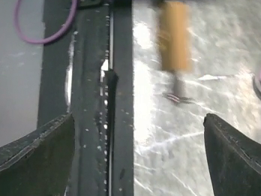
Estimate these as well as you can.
(1) Depth reading at the key near x=175, y=93, in inches? Reply in plain English.
Solution: The distance between the lens and the key near x=175, y=93 is 17.4 inches.
(2) Q: lateral offset of the key near x=175, y=93 from the end effector's fingertips. Answer in inches. Reply in plain English.
Solution: The TCP must translate sideways to align with the key near x=175, y=93, by 1.7 inches to the right.
